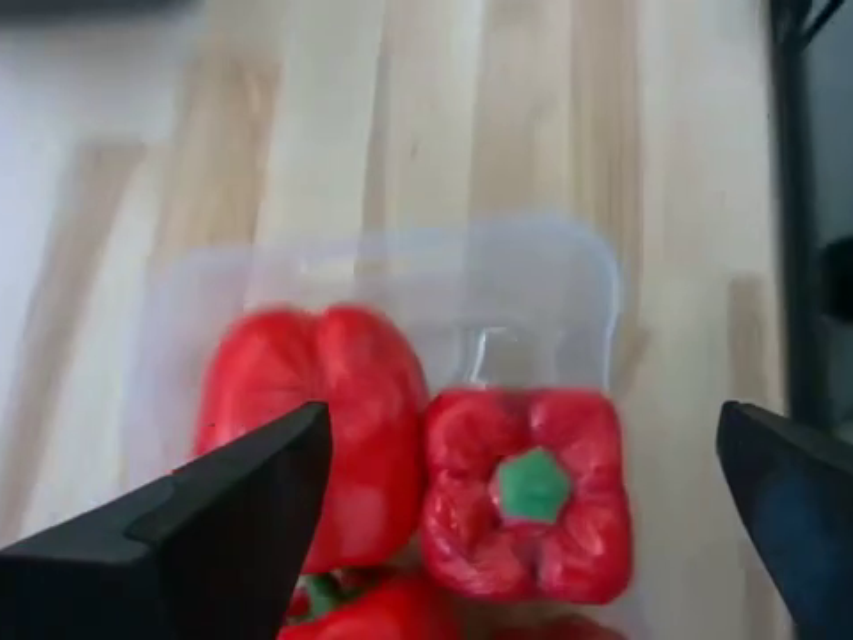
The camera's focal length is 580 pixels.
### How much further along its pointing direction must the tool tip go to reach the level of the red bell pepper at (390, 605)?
3 centimeters

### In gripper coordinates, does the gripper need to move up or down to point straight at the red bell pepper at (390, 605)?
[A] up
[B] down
B

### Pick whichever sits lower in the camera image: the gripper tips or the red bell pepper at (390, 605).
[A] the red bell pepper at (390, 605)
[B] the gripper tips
A

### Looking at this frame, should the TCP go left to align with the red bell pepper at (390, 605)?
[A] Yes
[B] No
A

